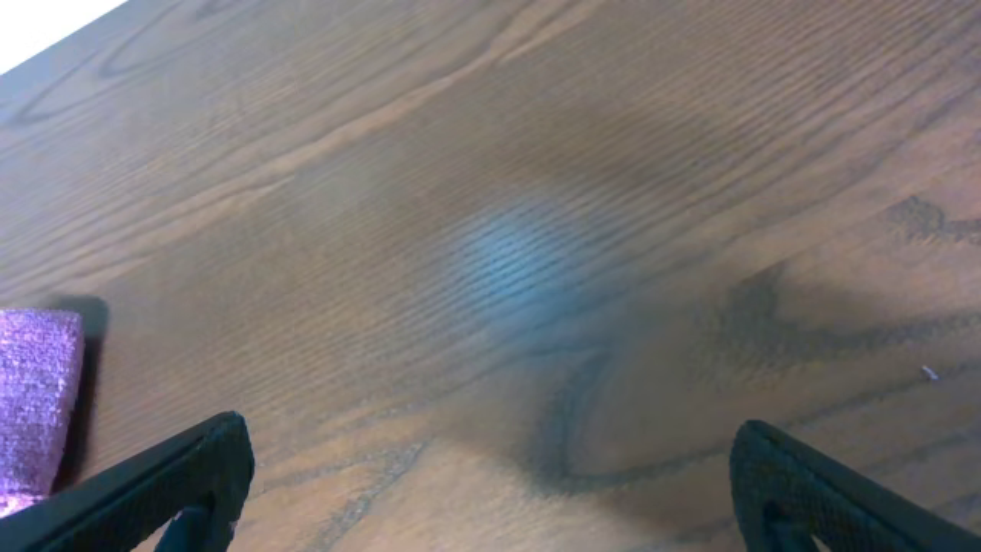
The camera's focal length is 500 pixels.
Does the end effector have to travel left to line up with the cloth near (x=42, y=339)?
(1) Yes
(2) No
1
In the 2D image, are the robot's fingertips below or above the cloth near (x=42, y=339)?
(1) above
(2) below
2
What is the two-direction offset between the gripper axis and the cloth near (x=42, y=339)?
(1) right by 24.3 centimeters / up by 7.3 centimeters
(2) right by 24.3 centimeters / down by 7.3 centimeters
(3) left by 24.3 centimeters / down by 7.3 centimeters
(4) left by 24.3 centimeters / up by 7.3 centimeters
3
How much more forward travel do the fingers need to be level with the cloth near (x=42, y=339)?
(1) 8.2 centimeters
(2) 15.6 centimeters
2
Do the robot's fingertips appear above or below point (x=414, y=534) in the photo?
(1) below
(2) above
2
